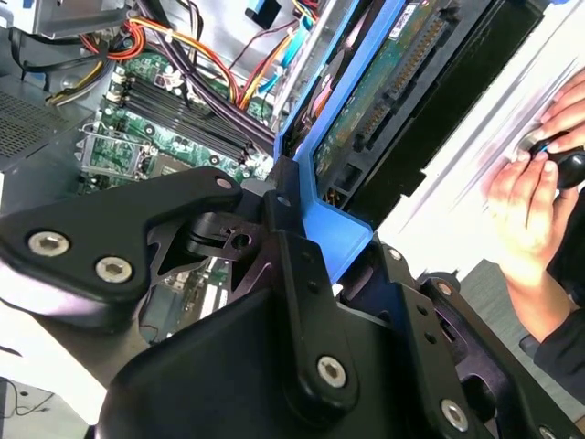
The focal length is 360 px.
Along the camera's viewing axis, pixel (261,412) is 60 millimeters out.
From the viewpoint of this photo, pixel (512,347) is 1949 millimeters away.
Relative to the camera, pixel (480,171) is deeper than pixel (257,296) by 357 millimeters.
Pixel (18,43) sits 345 millimeters from the camera.
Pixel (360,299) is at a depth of 122 millimeters.
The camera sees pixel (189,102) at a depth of 356 millimeters.
